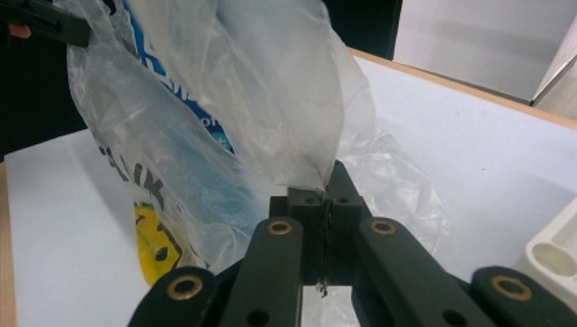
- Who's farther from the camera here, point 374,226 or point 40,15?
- Point 40,15 is further.
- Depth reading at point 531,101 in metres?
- Its depth is about 1.41 m.
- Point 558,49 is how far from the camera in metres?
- Roughly 1.25 m from the viewpoint.
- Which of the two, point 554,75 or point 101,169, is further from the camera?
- Point 554,75 is further away.
